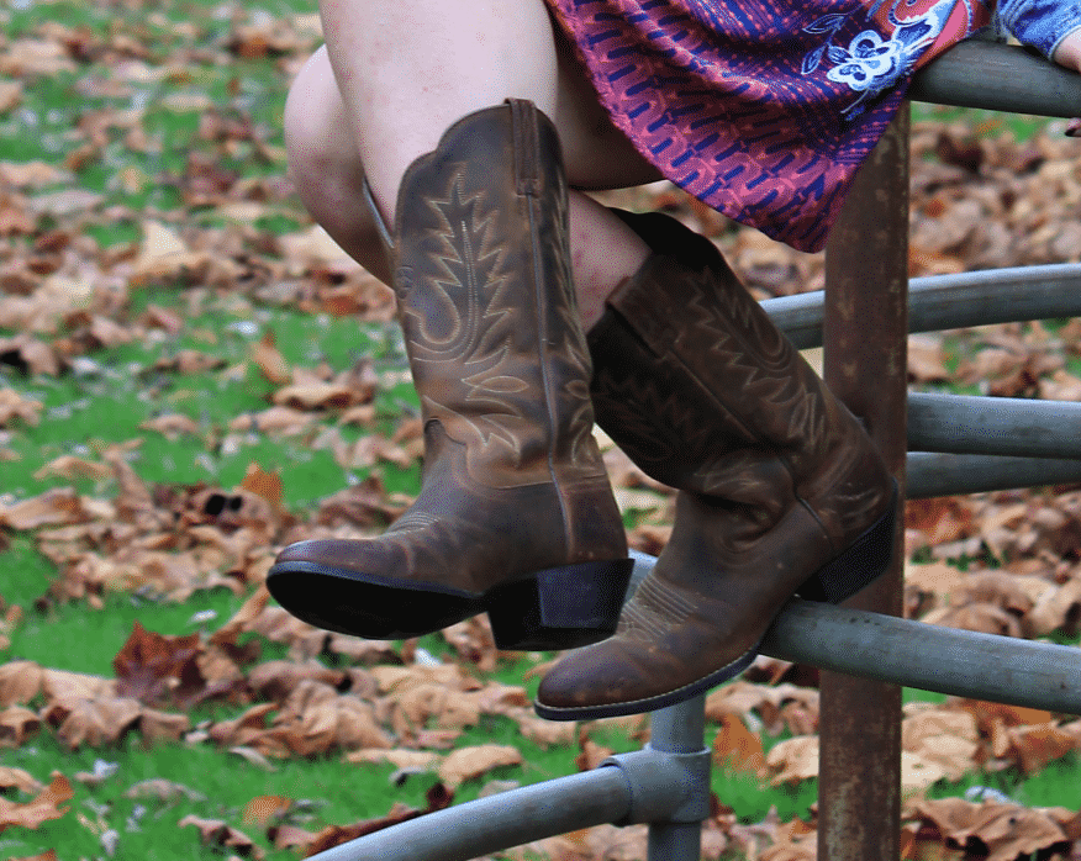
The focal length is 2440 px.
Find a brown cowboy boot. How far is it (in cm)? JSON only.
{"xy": [485, 415], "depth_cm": 170.0}
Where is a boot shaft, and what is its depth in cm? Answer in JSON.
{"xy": [495, 297], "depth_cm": 170.2}
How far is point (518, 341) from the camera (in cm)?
169.8
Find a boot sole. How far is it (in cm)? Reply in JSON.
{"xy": [442, 606], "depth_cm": 166.8}
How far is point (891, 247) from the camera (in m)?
1.908
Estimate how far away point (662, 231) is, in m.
1.825
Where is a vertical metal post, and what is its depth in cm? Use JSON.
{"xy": [880, 406], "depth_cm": 195.1}
